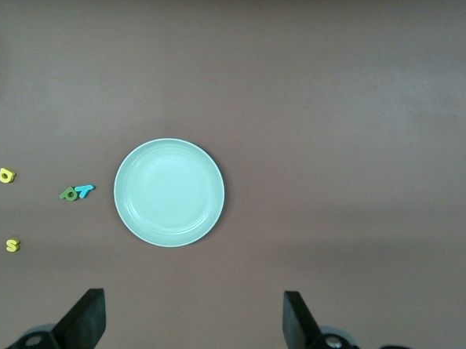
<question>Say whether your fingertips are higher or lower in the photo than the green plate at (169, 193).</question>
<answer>In the photo, the fingertips appear lower than the green plate at (169, 193).</answer>
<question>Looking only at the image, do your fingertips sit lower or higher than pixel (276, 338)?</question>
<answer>The fingertips are higher in the image.</answer>
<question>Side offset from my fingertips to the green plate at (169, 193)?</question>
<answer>Approximately 2.9 inches left.</answer>
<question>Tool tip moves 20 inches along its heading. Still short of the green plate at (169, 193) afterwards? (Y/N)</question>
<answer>N.</answer>
